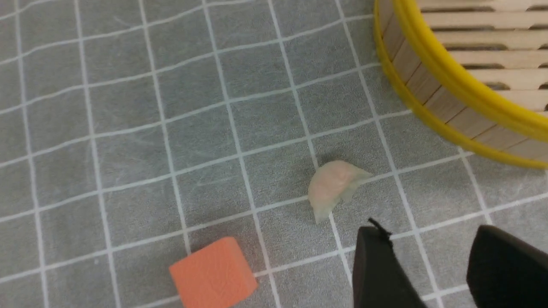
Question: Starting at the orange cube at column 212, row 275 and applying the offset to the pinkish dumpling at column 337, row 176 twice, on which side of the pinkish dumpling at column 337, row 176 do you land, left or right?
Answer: Right.

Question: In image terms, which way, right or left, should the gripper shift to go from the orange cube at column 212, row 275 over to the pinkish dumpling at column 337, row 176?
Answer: Right.

